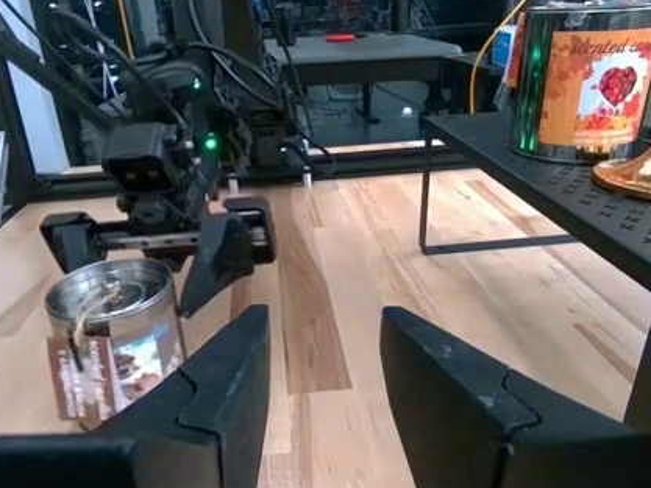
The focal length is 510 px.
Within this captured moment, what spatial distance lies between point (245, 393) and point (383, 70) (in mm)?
1193

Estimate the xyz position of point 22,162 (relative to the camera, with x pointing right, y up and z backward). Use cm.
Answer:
(-45.5, 12.2, -71.7)

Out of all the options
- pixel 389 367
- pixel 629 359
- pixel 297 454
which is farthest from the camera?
pixel 629 359

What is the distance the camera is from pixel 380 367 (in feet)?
1.23

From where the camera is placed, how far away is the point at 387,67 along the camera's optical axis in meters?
1.18

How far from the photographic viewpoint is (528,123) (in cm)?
34.8

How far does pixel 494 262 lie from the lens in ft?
1.71

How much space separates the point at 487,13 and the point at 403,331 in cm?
301.5

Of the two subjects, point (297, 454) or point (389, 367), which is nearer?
point (389, 367)

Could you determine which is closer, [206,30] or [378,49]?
[206,30]

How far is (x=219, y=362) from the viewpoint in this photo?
76 millimetres

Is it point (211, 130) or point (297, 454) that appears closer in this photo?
point (297, 454)

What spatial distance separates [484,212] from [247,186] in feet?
1.13

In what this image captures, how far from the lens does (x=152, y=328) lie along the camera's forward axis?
285 mm

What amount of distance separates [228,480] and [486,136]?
387 mm

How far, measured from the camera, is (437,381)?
7.8 cm

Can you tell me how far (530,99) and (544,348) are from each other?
18.2cm

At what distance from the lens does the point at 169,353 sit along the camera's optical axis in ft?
0.98

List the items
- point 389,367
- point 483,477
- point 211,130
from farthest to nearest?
1. point 211,130
2. point 389,367
3. point 483,477

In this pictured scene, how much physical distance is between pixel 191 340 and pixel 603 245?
0.30 m

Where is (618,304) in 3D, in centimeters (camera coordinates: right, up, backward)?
(24.4, -5.1, -44.7)

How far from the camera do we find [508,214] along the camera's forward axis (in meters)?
0.64

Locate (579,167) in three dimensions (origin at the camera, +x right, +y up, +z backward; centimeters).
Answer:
(15.6, 4.7, -32.6)
